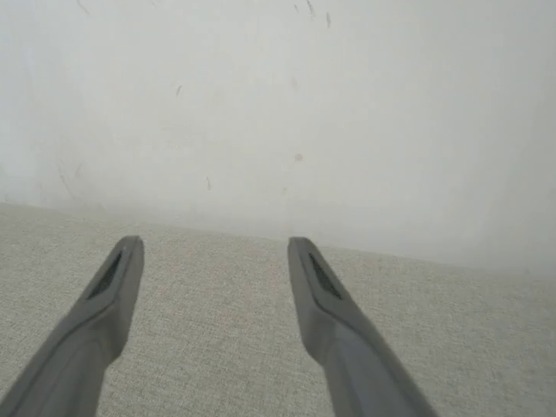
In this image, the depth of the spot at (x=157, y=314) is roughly 274 millimetres.
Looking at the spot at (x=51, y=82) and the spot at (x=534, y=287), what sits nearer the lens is the spot at (x=534, y=287).
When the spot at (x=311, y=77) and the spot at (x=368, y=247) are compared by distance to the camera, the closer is the spot at (x=311, y=77).
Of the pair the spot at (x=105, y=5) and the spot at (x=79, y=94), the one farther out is the spot at (x=79, y=94).
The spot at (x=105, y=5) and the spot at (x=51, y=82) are 153 millimetres apart.
